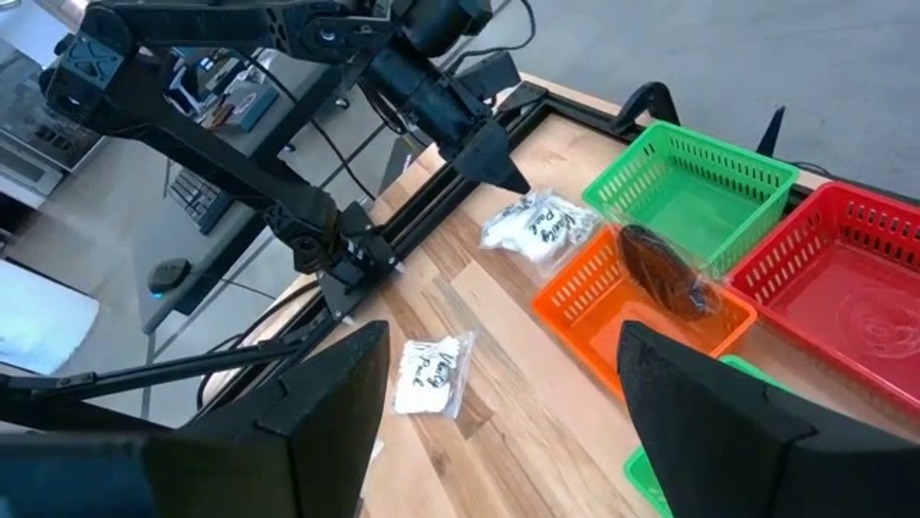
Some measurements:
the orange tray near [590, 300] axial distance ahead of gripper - 32 cm
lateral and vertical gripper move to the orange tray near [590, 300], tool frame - right 12 cm, down 14 cm
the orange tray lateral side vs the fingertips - right
